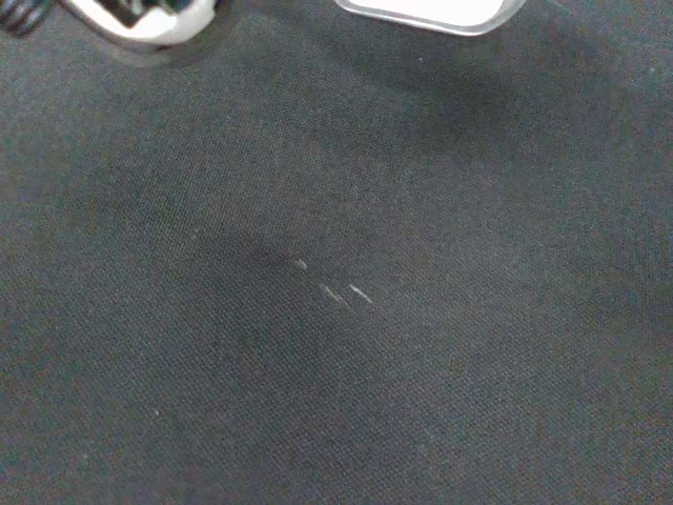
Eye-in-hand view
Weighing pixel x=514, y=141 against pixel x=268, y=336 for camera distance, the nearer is pixel x=268, y=336.
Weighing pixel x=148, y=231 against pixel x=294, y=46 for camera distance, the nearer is pixel x=148, y=231.
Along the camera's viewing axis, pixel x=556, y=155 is sixteen centimetres out.
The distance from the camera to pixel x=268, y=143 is sixteen centimetres.
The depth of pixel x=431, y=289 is fourteen centimetres.
